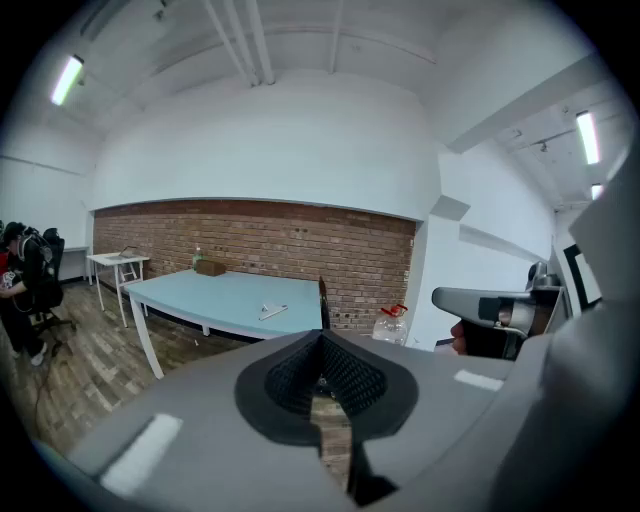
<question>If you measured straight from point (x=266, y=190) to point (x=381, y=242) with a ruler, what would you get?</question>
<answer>About 110.6cm.</answer>
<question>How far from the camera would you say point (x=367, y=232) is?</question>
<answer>About 132.3cm from the camera.</answer>
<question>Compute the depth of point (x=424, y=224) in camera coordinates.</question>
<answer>The camera is 120.0cm from point (x=424, y=224).</answer>
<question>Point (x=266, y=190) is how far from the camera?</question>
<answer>It's 113.0cm away.</answer>
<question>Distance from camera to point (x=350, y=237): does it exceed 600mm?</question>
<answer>yes</answer>
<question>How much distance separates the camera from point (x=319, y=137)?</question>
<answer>Somewhere near 109.8cm.</answer>
